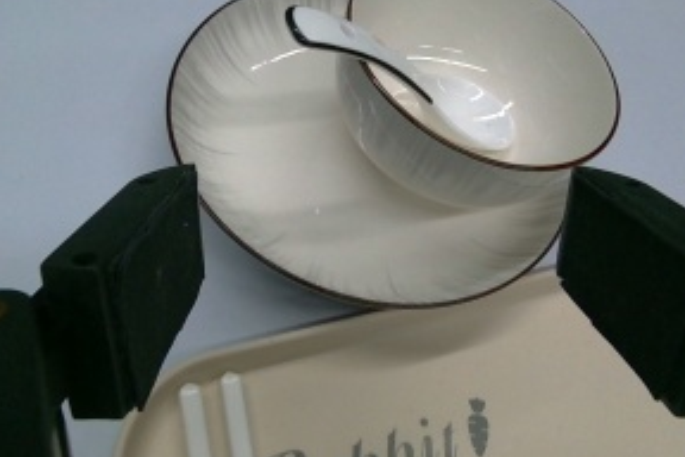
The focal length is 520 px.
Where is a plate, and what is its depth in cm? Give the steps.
Position in the image: (379, 248)
Edge pixels: (203, 22), (484, 293)
Size in the image = √((484 - 203)² + (293 - 22)²) = 390 px
Actual size ≈ 16.8 cm
Distance = focal length · actual size / size in the image = 520 · 16.8 / 390 = 22.4 cm
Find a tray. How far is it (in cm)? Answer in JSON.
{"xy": [481, 391], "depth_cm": 20.0}
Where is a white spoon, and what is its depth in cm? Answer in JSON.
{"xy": [469, 108], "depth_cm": 24.0}
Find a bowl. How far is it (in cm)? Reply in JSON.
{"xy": [474, 24], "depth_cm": 24.3}
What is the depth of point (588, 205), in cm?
9.3
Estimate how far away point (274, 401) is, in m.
0.18
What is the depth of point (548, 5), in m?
0.23
